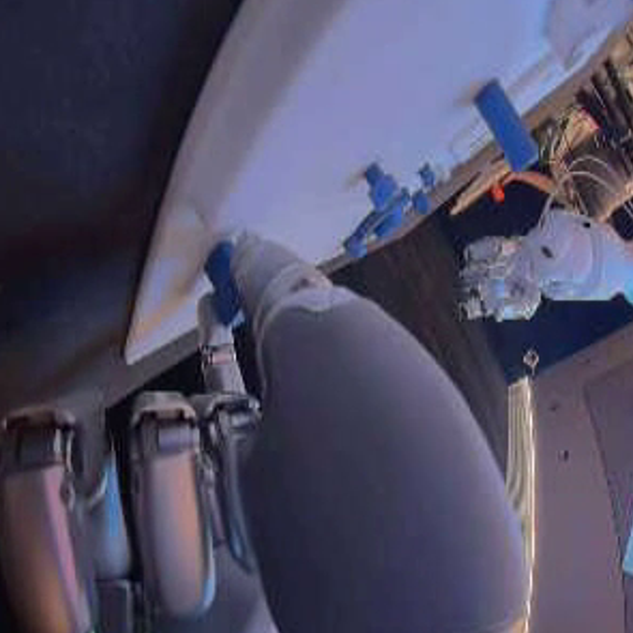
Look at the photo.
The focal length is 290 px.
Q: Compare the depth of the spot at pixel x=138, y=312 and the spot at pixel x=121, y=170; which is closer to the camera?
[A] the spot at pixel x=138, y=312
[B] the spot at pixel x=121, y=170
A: B
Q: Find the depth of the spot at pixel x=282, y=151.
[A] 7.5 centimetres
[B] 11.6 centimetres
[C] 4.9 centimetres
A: A
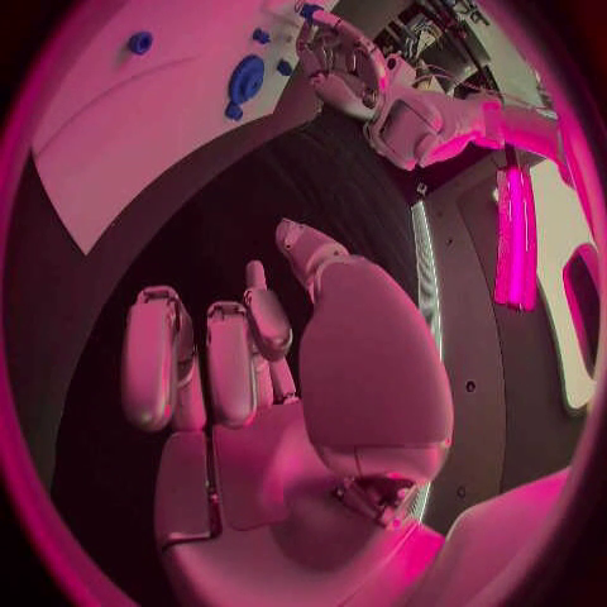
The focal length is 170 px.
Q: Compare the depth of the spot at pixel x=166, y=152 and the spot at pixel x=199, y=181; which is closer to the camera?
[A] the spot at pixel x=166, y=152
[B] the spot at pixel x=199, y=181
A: A
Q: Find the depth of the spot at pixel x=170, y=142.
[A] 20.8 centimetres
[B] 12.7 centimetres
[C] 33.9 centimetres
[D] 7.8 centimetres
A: B
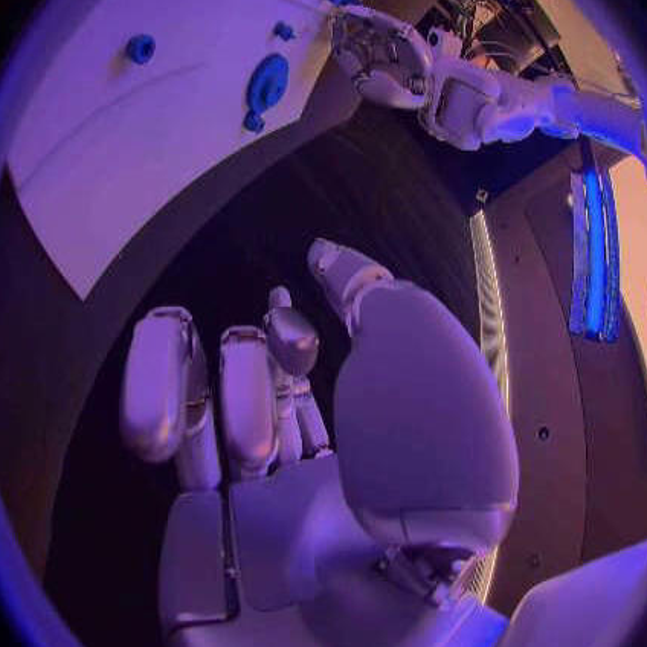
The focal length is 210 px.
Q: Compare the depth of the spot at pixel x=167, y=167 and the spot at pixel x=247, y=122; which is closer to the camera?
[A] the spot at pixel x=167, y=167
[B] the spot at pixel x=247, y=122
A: A
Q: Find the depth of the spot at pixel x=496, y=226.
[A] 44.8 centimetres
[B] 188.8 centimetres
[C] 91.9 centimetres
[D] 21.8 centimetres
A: B
